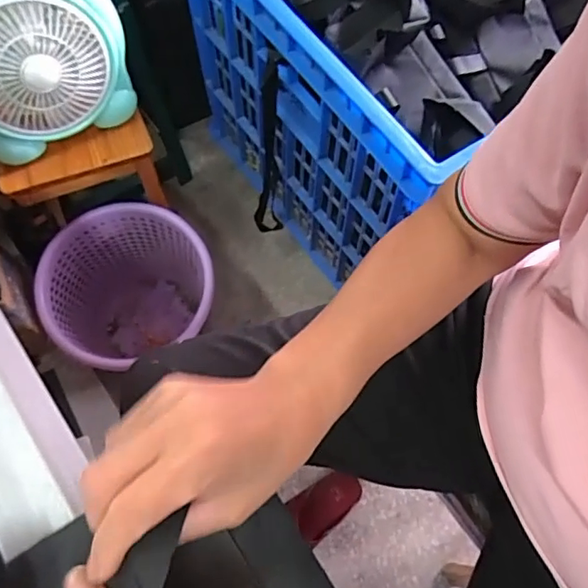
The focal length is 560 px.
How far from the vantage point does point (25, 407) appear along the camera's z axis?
1.267 ft

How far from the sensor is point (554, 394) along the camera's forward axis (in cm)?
34.9

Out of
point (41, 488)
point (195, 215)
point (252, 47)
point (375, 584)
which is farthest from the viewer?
point (195, 215)

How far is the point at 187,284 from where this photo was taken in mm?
1130

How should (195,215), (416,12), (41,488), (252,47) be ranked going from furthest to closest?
(195,215) → (252,47) → (416,12) → (41,488)

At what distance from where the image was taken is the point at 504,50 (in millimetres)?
821

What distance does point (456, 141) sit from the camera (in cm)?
77.6

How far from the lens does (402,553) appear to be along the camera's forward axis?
39.89 inches

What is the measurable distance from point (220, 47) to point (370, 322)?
0.776m

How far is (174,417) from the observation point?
0.257 metres

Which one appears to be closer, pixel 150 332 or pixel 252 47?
pixel 252 47

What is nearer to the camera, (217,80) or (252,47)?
(252,47)

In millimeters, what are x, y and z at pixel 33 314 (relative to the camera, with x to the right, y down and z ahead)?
(-403, 32, 860)

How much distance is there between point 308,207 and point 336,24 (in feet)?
1.064

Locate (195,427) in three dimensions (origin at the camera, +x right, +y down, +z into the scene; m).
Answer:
(-0.044, 0.060, 0.247)

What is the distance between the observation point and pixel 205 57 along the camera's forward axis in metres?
1.055

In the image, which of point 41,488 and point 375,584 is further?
point 375,584

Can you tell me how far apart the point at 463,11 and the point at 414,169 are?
299mm

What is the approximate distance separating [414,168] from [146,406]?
475mm

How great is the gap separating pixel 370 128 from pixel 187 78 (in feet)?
2.307

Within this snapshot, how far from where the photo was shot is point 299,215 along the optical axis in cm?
109.0

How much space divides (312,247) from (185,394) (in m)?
0.865

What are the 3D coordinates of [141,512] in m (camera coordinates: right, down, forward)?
(-0.067, 0.095, 0.239)
